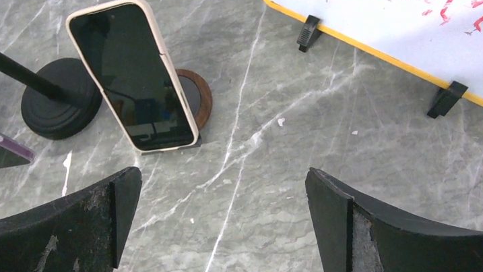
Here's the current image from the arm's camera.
hey which is nearer the gripper tips, the black phone stand at [60, 104] or the low black stand at [449, 94]?
The low black stand.
